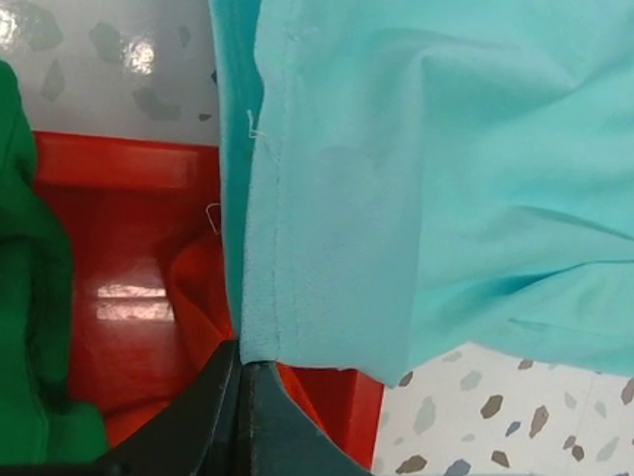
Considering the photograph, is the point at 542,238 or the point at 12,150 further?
the point at 542,238

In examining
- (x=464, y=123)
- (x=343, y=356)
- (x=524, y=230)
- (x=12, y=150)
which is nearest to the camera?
(x=12, y=150)

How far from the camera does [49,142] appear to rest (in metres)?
0.142

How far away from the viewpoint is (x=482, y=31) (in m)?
0.278

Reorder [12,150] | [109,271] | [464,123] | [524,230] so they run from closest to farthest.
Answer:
[12,150] → [109,271] → [464,123] → [524,230]

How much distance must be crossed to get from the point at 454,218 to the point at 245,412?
0.215 m

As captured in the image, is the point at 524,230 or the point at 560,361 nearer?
the point at 524,230

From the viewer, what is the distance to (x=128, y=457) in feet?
0.238

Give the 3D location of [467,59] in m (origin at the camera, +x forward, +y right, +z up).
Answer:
(0.266, 0.068, 0.081)

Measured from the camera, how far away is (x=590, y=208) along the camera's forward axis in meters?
0.328

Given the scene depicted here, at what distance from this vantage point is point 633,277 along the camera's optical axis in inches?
13.26

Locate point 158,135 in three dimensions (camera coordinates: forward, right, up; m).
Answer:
(0.229, -0.064, 0.041)

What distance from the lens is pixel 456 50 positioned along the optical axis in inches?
10.36

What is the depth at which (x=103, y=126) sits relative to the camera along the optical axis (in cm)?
21.9

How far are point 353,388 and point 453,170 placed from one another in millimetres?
134

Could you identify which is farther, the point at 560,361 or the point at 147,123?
the point at 560,361

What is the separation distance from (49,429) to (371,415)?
107mm

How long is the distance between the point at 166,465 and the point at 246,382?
0.039 m

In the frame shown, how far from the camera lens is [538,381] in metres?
0.339

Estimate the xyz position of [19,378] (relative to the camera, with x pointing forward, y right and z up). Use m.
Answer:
(0.147, -0.080, -0.038)

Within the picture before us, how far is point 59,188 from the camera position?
0.150 metres

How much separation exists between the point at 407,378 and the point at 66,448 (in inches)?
6.97

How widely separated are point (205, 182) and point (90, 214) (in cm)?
7.1
